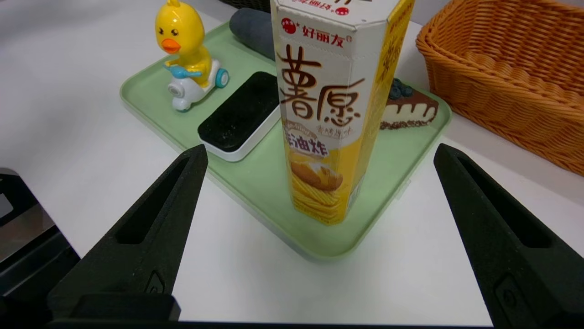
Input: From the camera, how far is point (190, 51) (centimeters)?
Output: Its depth is about 33.6 cm.
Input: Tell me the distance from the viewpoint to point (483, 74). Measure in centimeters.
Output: Depth: 29.2 cm.
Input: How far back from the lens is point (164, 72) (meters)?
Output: Around 0.436 m.
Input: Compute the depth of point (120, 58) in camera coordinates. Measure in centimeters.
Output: 46.2 cm.
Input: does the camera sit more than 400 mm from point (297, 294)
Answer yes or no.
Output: no
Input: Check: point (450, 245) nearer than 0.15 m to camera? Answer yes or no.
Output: no
